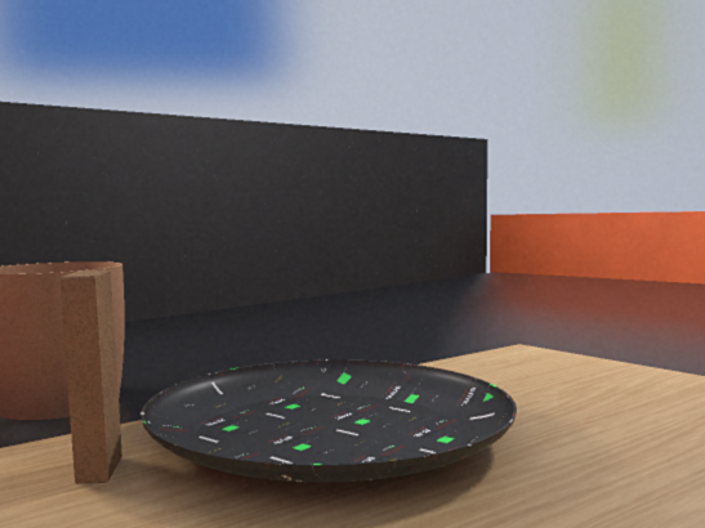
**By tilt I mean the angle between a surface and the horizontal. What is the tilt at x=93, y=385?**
~90 deg.

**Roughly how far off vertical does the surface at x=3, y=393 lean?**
~9 deg.

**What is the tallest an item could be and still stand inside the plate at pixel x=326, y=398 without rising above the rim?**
~1.8 centimeters.

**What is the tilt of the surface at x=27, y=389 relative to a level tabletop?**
~82 deg.

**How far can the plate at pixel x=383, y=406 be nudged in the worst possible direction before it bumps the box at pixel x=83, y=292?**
~1.1 centimeters.

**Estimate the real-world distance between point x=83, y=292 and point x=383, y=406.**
~20.1 centimeters.

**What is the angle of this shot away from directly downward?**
~86 deg.

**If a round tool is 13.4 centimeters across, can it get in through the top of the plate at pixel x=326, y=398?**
Yes.

